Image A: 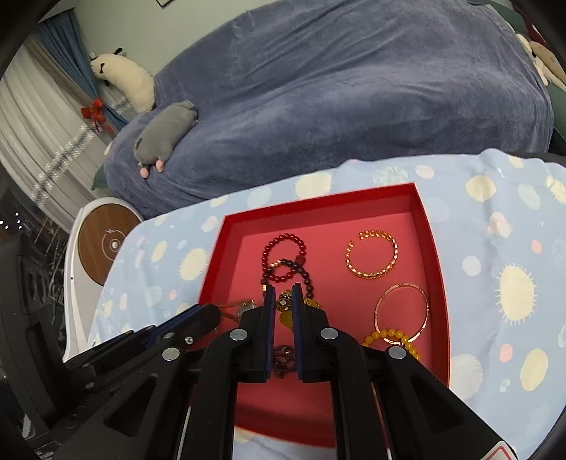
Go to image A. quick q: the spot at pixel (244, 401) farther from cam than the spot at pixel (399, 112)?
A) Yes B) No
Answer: B) No
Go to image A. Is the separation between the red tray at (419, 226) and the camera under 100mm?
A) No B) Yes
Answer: A) No
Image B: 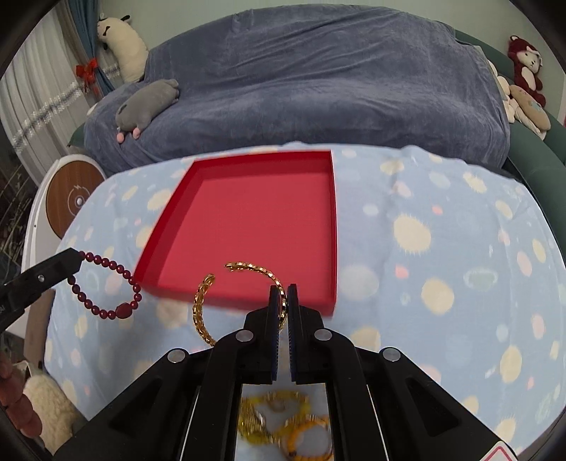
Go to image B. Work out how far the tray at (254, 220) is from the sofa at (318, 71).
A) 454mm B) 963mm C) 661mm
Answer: B) 963mm
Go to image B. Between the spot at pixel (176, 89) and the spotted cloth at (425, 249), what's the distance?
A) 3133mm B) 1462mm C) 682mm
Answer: B) 1462mm
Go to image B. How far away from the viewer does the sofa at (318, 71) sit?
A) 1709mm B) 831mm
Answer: B) 831mm
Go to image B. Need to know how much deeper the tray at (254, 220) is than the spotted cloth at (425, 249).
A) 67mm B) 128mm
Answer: A) 67mm
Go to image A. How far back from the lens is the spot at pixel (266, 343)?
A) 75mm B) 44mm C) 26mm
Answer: A) 75mm
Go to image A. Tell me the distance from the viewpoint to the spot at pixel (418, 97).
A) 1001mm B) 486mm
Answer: B) 486mm
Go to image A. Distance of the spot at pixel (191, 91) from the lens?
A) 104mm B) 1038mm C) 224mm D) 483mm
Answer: B) 1038mm
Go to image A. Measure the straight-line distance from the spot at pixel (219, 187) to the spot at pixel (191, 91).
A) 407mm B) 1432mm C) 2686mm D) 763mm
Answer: D) 763mm
